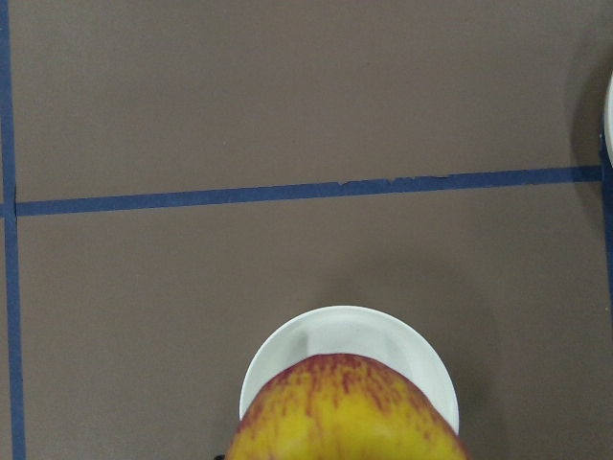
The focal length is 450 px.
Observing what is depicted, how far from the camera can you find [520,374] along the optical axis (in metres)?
0.279

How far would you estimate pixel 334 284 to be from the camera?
0.292m

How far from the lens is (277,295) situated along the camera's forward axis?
0.295m

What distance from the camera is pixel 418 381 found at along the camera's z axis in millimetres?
269

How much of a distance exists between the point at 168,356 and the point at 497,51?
29.4cm

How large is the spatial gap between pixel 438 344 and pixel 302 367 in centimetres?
15.7

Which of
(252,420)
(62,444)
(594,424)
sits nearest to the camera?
(252,420)

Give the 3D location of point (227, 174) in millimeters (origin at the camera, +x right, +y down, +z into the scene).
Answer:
(-53, -39, 300)

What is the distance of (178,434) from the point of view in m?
0.299

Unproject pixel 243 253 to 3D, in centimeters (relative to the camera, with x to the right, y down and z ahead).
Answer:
(-4.2, 1.4, 29.8)

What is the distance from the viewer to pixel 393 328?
27.0 centimetres

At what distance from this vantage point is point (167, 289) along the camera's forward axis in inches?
11.90

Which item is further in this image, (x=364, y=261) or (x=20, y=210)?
(x=20, y=210)

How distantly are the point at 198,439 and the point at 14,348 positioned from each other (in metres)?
0.145

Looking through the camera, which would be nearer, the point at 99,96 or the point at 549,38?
the point at 549,38

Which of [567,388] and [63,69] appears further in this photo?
[63,69]

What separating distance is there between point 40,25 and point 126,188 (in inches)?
5.29

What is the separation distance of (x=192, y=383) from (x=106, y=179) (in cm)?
15.1

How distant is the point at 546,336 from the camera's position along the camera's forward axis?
27.9 cm

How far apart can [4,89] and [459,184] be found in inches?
12.73

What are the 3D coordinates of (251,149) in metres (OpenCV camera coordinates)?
(-0.037, -0.055, 0.299)

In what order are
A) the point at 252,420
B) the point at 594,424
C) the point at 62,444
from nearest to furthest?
the point at 252,420, the point at 594,424, the point at 62,444

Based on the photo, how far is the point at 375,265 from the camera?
0.289m
